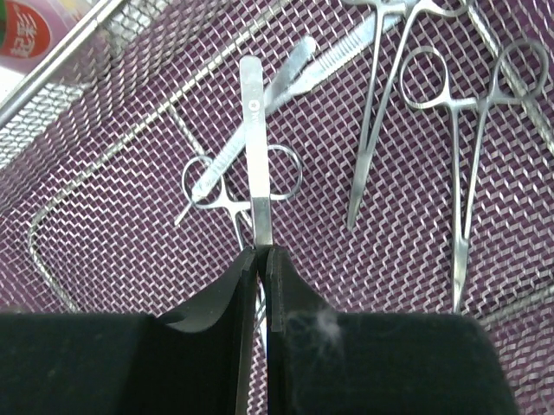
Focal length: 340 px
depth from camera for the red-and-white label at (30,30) About 14.8 centimeters
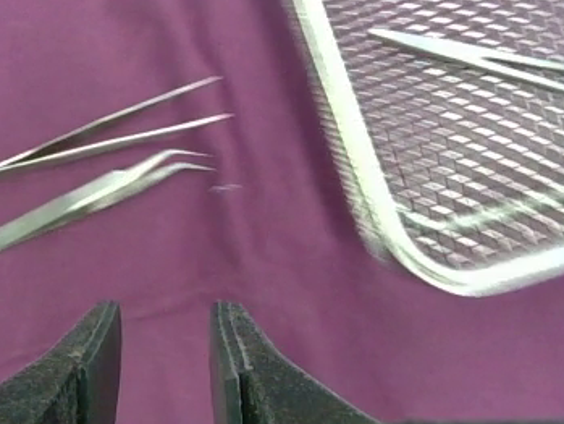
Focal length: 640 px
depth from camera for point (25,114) About 26.9 centimeters
